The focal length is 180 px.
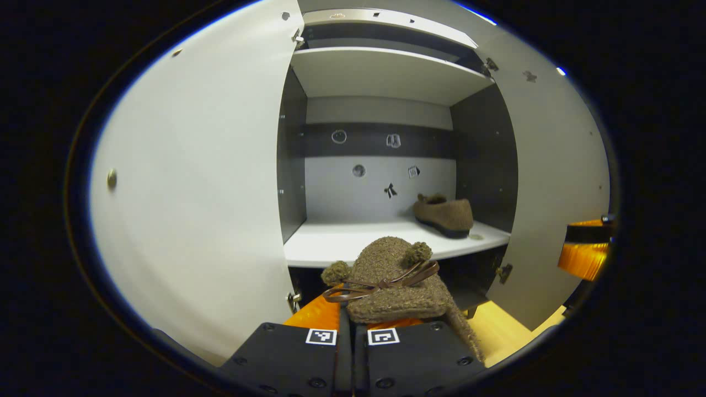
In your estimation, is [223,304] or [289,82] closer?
[223,304]

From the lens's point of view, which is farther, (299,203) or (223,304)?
(299,203)

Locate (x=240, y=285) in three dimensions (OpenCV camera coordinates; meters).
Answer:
(-0.107, 0.091, 0.126)

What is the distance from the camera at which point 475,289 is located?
344mm

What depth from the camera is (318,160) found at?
49.8 centimetres

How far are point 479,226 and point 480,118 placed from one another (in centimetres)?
34.2

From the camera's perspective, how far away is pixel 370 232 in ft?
1.30

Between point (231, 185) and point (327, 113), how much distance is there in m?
0.45

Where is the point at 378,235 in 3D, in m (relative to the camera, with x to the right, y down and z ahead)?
(0.057, 0.083, 0.380)

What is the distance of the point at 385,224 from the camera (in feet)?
1.49

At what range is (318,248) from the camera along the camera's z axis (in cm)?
30.9

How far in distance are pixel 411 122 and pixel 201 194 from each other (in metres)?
0.56

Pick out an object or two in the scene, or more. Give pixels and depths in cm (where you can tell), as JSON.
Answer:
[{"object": "brown fuzzy shoe", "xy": [394, 286]}, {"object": "back wall", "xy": [380, 182], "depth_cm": 51.5}]

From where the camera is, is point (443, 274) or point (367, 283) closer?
point (367, 283)

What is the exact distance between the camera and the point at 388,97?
0.47 m

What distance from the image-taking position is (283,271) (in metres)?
0.23

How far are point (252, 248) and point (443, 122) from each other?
0.63 metres

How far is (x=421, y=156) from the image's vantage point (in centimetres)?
50.0
